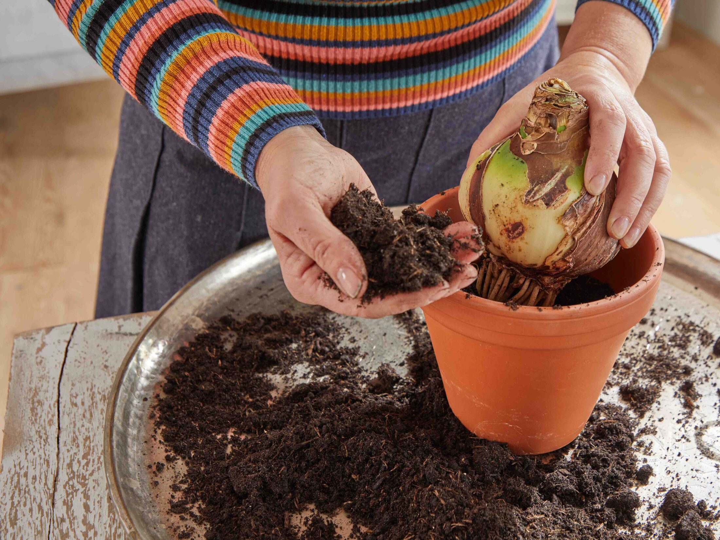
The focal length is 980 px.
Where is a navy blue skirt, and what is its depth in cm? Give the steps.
Pixel: (229, 211)
Edge pixels: (103, 240), (556, 60)
Apparent span = √((556 - 103)² + (240 - 60)²) = 487 px
Actual span ≈ 48.7 cm
Depth = focal length × actual span / apparent span = 980 × 48.7 / 487 = 98.0 cm
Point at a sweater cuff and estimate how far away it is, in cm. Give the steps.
Pixel: (265, 132)
Edge pixels: (229, 164), (304, 103)
Apparent span = √((304 - 229)² + (164 - 103)²) = 97 px
Actual span ≈ 7.1 cm
Depth = focal length × actual span / apparent span = 980 × 7.1 / 97 = 71.7 cm
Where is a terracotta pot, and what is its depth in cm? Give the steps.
Pixel: (537, 350)
Edge pixels: (451, 402), (660, 274)
Apparent span = √((660 - 451)² + (402 - 274)²) = 245 px
Actual span ≈ 17.4 cm
Depth = focal length × actual span / apparent span = 980 × 17.4 / 245 = 69.6 cm
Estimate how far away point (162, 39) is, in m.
0.733
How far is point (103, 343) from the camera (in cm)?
87.8
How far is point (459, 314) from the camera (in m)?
0.669
